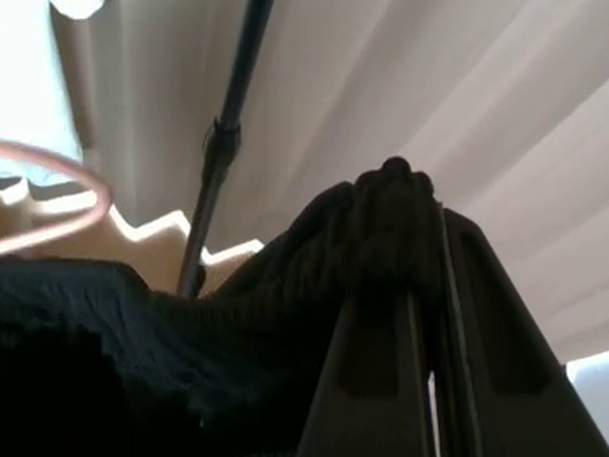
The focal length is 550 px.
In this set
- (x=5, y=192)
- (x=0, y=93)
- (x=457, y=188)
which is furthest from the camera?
(x=5, y=192)

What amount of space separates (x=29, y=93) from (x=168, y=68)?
186 mm

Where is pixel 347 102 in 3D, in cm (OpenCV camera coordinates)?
(7.2, -19.5, 86.9)

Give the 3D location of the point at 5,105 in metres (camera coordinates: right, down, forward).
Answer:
(-0.390, -0.161, 0.798)

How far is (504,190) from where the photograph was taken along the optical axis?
86.3 centimetres

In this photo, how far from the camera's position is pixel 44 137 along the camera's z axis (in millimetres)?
885

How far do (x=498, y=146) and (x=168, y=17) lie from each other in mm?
491

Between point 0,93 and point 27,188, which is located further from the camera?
point 27,188

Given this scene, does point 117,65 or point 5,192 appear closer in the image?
point 117,65

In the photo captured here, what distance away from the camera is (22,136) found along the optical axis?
0.87 metres

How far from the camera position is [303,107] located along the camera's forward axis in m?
0.91

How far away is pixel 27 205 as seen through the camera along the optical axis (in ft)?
4.28

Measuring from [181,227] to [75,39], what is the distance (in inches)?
25.73

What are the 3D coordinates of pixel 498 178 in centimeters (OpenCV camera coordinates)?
(30.6, -7.8, 83.9)

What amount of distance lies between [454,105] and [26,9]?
1.722ft

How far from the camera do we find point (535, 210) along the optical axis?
90.1cm

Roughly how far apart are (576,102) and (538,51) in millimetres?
86

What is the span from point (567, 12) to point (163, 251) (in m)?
1.02

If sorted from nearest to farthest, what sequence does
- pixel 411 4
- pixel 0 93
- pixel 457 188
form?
pixel 411 4 < pixel 0 93 < pixel 457 188

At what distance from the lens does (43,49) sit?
73.0cm

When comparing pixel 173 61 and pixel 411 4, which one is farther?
pixel 173 61

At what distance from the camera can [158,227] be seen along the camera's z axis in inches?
53.78

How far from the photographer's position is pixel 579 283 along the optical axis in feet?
3.49
